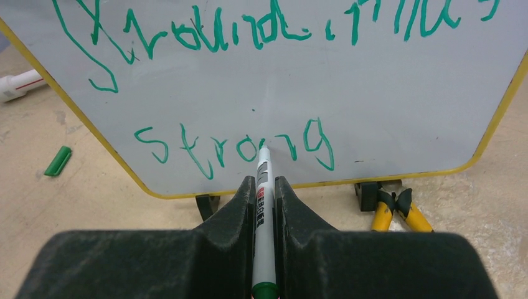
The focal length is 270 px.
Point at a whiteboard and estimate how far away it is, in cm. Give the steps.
Pixel: (360, 83)
Endpoints: (64, 99), (510, 99)
Size in pixels = 510 - 64 = 446 px
Actual size: about 30.3 cm
Depth = focal length * actual size / size in pixels = 270 * 30.3 / 446 = 18.3 cm
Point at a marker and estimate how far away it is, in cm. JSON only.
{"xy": [266, 241], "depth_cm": 10.2}
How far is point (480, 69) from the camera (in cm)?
15.9
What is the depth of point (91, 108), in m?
0.20
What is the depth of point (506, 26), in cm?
14.1
